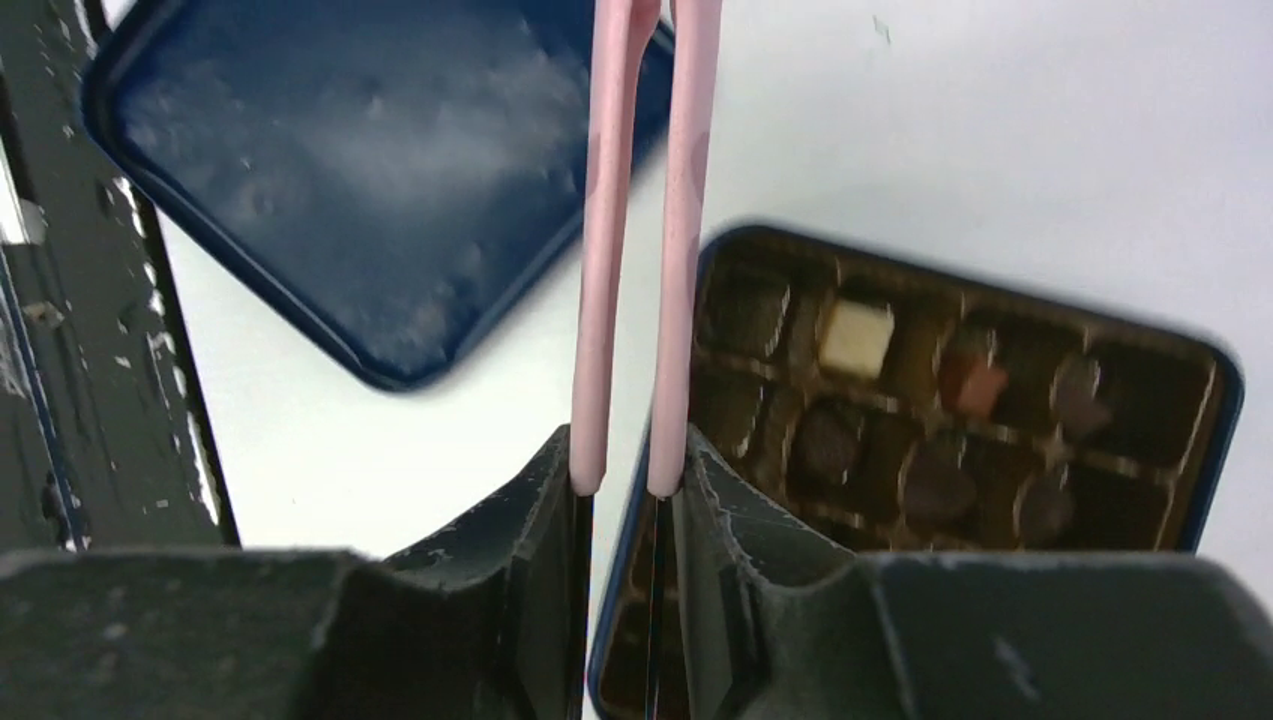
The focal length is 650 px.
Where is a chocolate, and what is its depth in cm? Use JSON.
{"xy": [854, 341], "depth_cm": 23.0}
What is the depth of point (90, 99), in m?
0.26
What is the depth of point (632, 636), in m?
0.22
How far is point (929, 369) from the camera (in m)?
0.23
